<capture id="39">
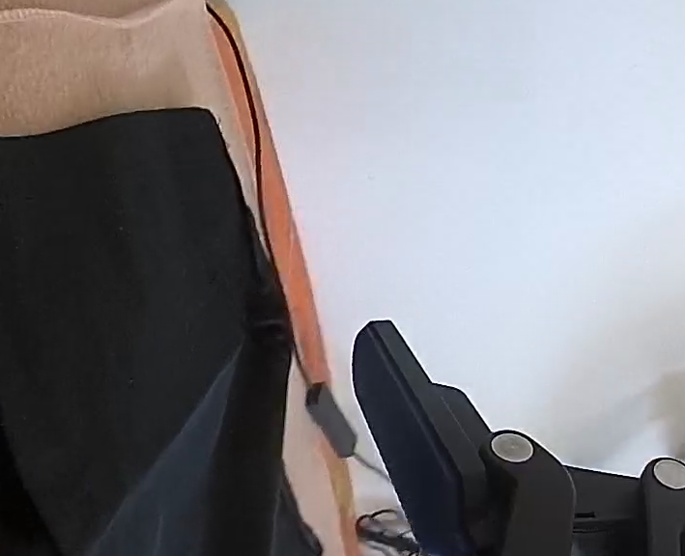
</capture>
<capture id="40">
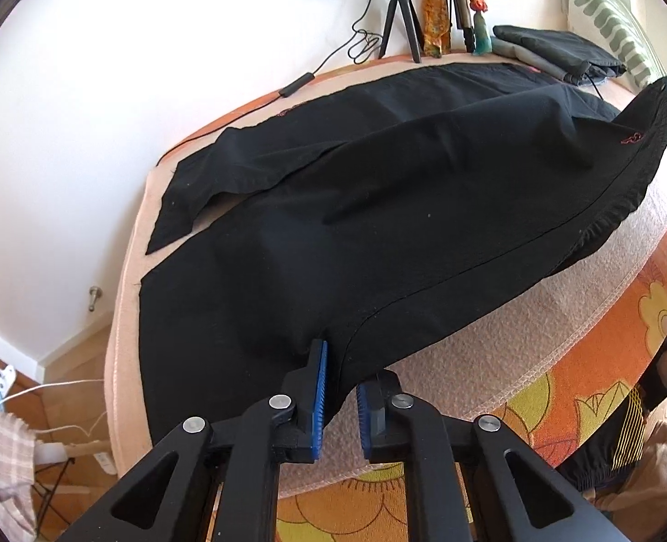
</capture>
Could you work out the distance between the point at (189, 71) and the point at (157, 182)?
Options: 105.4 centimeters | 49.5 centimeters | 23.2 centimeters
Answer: 23.2 centimeters
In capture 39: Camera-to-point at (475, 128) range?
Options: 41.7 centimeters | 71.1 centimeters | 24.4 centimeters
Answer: 41.7 centimeters
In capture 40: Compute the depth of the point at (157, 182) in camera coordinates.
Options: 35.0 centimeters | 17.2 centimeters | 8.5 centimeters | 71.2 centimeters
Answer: 35.0 centimeters
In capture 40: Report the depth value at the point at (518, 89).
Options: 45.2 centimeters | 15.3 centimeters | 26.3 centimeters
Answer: 26.3 centimeters
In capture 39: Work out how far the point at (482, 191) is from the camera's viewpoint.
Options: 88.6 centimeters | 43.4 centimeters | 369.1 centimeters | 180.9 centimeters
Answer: 43.4 centimeters
